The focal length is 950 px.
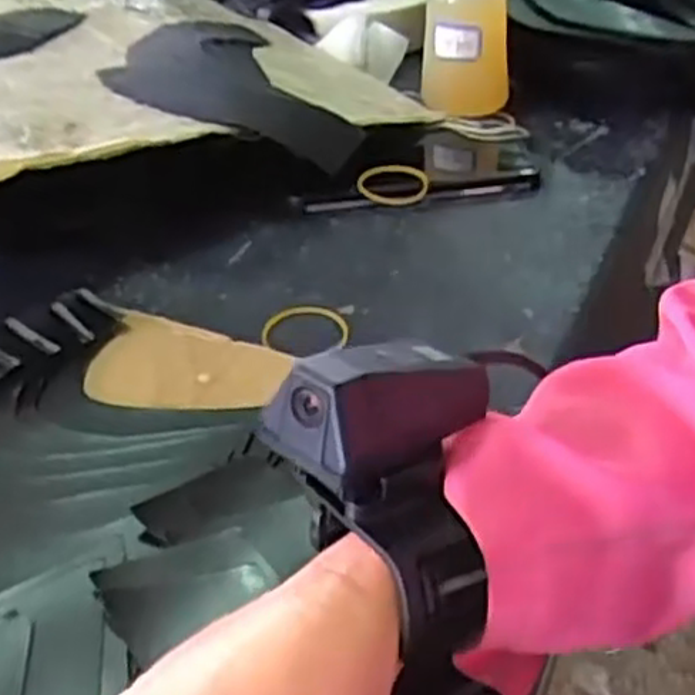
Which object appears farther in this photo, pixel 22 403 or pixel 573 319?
pixel 573 319

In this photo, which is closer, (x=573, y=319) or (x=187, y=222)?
(x=573, y=319)

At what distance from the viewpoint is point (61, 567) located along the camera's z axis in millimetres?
362

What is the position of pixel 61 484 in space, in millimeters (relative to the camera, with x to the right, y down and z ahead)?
(-115, 55, 397)

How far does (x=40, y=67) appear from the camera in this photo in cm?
59.8

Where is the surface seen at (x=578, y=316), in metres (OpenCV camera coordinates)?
(0.122, -0.016, 0.493)

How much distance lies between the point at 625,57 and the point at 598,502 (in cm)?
44.0

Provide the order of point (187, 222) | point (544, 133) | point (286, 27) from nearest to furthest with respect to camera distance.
point (187, 222), point (544, 133), point (286, 27)

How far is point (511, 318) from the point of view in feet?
1.607

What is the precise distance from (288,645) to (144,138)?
0.347 metres

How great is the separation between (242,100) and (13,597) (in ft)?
1.088

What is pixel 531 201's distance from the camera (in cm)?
59.0

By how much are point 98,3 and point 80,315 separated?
0.341 m

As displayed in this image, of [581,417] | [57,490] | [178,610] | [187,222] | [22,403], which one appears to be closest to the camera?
[581,417]

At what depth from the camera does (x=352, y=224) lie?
0.570 meters

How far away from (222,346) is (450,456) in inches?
8.10

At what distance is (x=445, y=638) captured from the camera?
0.867ft

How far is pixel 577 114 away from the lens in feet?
2.207

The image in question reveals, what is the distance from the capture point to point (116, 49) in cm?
65.3

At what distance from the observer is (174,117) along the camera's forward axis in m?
0.545

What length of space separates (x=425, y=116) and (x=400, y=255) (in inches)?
6.44

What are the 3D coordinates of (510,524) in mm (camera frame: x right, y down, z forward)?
(48, 52, 280)
